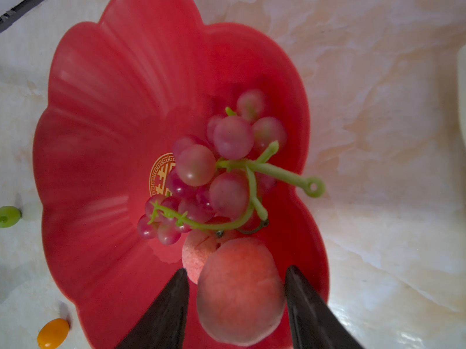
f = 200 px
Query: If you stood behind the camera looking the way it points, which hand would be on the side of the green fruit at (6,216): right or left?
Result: left
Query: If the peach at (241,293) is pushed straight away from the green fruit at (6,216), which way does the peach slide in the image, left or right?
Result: right
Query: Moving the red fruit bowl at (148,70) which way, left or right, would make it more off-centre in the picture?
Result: left
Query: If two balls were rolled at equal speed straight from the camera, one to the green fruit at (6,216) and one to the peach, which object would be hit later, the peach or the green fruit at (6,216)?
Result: the green fruit
